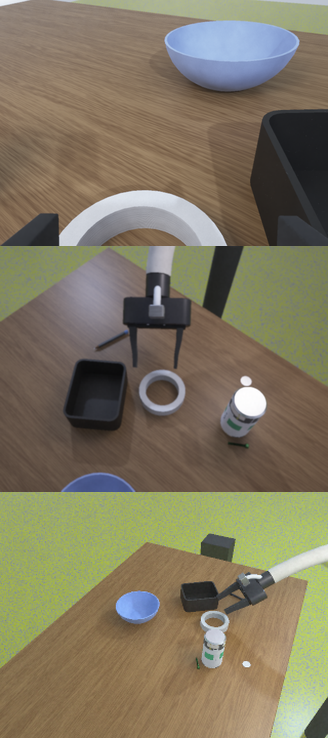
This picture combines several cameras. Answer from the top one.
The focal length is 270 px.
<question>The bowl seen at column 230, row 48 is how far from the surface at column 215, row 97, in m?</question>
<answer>0.121 metres.</answer>
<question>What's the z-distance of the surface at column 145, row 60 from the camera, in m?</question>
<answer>0.463 metres.</answer>
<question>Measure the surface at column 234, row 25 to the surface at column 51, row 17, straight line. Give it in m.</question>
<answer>0.555 metres.</answer>
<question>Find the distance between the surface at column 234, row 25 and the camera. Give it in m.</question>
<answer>0.420 metres.</answer>
